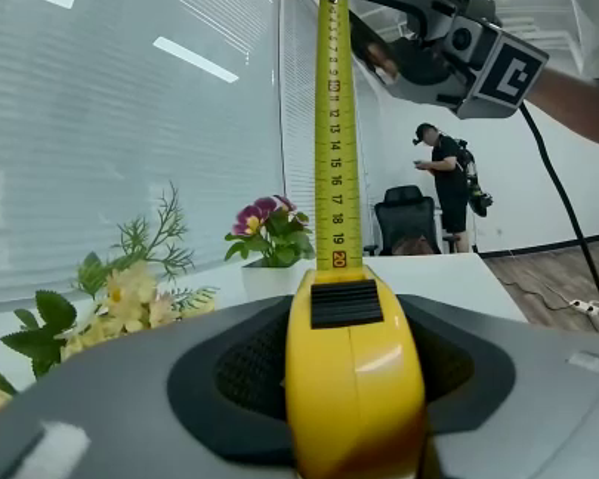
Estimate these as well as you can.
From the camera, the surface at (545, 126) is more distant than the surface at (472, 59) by 146 cm.
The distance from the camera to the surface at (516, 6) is 94 cm.
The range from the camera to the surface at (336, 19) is 10 cm.
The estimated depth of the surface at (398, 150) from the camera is 254 cm.
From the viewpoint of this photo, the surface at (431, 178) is 242 cm away.
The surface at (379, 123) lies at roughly 239 cm from the camera.
